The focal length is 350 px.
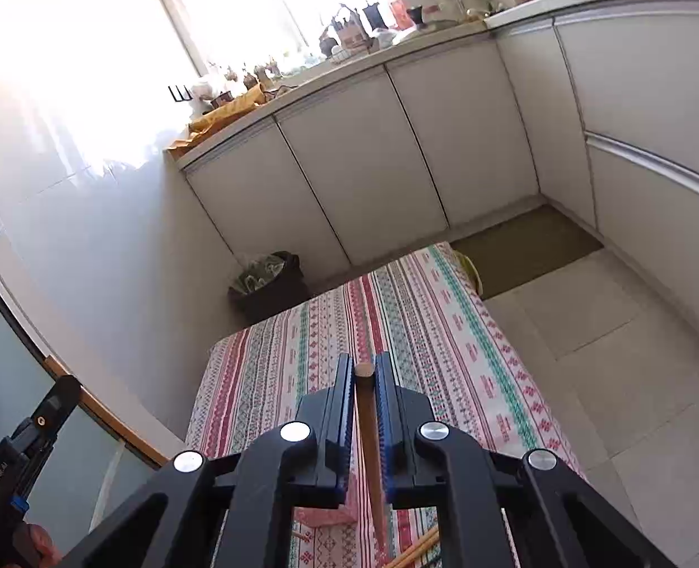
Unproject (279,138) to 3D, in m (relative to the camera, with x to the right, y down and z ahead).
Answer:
(-0.240, -0.487, 1.074)

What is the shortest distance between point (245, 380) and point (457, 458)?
0.65 metres

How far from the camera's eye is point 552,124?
0.83 meters

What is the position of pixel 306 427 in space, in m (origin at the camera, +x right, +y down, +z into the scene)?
(-0.011, 0.036, 0.082)

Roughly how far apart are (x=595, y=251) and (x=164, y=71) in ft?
6.03

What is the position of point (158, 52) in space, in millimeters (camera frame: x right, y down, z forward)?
(-886, -1044, 1124)

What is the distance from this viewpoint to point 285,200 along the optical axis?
119.3cm

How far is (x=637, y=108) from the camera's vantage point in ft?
1.45

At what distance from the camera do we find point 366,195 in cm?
118.7

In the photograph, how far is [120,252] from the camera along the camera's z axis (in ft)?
2.40

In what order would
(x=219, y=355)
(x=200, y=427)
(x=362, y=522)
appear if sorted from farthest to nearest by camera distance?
(x=219, y=355) > (x=200, y=427) > (x=362, y=522)

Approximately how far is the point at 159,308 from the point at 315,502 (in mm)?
900

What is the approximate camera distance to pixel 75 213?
0.61 meters

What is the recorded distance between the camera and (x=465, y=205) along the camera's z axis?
3.975 ft

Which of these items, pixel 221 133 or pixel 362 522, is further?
pixel 221 133

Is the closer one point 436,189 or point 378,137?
point 378,137

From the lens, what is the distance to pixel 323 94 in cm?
100.1

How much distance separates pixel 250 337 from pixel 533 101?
1086 millimetres

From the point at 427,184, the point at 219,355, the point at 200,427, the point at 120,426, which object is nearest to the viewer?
the point at 120,426

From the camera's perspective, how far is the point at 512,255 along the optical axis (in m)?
1.09

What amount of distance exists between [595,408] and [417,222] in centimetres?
88.8

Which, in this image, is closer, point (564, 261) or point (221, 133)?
point (564, 261)

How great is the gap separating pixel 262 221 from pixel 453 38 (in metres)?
0.94
